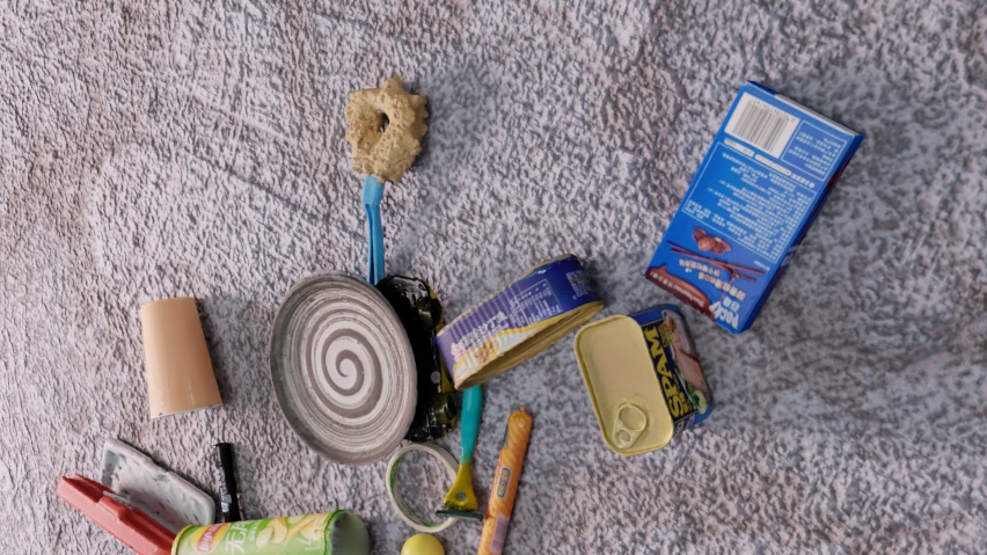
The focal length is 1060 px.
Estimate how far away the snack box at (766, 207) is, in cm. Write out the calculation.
Opposite edges: (807, 108), (689, 305)
Real span across the line of sight ≈ 16.3 cm
Apparent span = √((807 - 689)² + (305 - 108)²) = 230 px
Depth = focal length · real span / apparent span = 1060 · 16.3 / 230 = 75.1 cm
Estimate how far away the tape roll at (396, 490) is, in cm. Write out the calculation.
Opposite edges: (421, 443), (421, 532)
Real span across the line of sight ≈ 8.4 cm
Apparent span = 532 - 443 = 89 px
Depth = focal length · real span / apparent span = 1060 · 8.4 / 89 = 100.0 cm
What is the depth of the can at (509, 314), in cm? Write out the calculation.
Opposite edges: (445, 366), (590, 276)
Real span across the line of sight ≈ 13.8 cm
Apparent span = √((590 - 445)² + (366 - 276)²) = 171 px
Depth = focal length · real span / apparent span = 1060 · 13.8 / 171 = 85.5 cm
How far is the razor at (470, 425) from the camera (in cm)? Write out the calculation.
Opposite edges: (464, 390), (462, 517)
Real span across the line of sight ≈ 11.4 cm
Apparent span = √((464 - 462)² + (517 - 390)²) = 127 px
Depth = focal length · real span / apparent span = 1060 · 11.4 / 127 = 95.1 cm
